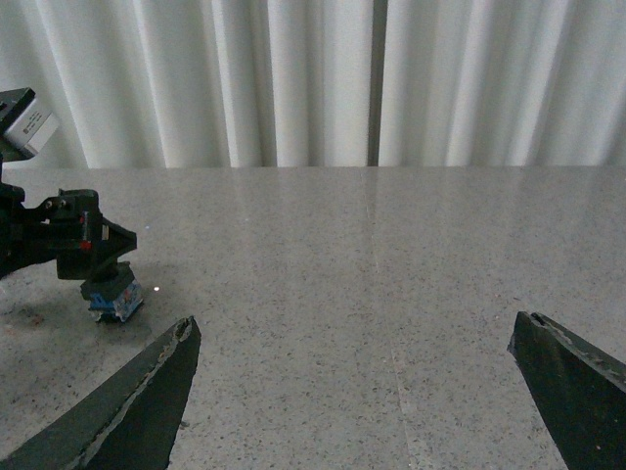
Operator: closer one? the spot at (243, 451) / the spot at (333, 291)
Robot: The spot at (243, 451).
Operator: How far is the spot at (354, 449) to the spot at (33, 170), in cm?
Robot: 70.1 centimetres.
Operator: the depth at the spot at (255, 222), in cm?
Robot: 49.1 centimetres.
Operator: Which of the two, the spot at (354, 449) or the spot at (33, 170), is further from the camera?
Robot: The spot at (33, 170).
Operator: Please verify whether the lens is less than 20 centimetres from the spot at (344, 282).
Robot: No.
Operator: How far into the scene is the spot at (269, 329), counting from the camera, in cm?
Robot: 32.7 centimetres.
